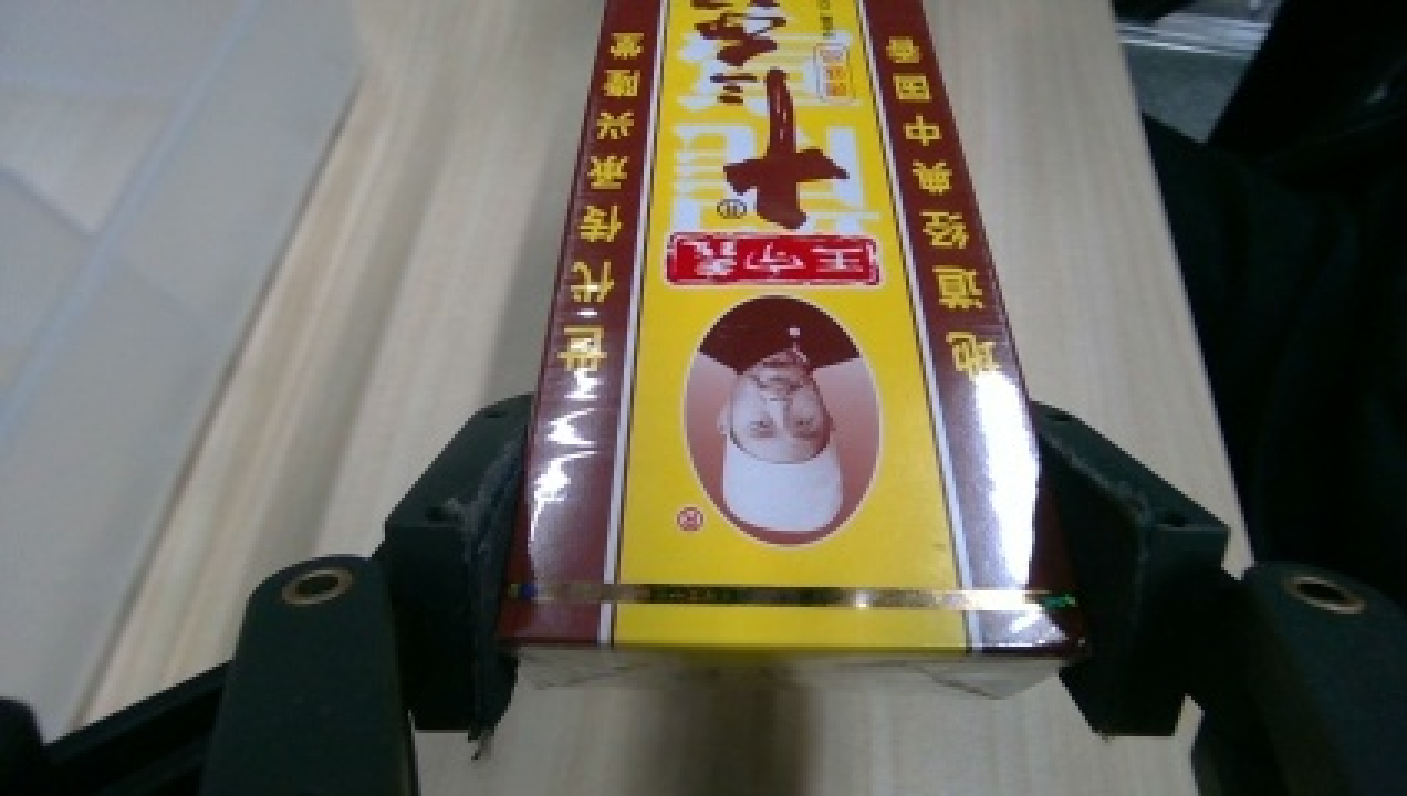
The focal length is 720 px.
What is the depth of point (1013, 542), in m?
0.072
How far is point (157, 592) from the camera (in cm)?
13.9
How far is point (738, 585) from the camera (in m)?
0.069
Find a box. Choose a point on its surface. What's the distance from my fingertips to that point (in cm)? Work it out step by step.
Where the fingertips would meet: pixel (765, 446), depth ≈ 11.4 cm
Box: pixel (788, 522), depth ≈ 7.2 cm
Ahead = object depth − fingertip depth = 7.2 − 11.4 = -4.2 cm
Right of the fingertips ≈ -0.1 cm
Down from the fingertips ≈ 0.5 cm
Distance = √(ahead² + right² + down²) = √((-4.2)² + (-0.1)² + 0.5²) = 4.2 cm
